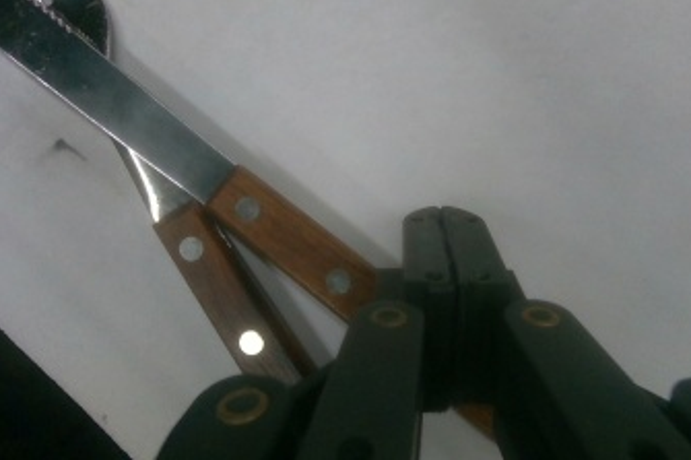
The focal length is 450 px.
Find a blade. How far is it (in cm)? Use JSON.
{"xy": [31, 34], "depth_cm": 10.9}
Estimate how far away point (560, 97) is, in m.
0.119
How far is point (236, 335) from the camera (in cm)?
10.8
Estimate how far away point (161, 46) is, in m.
0.119
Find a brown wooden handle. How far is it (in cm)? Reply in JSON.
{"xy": [227, 291], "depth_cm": 10.8}
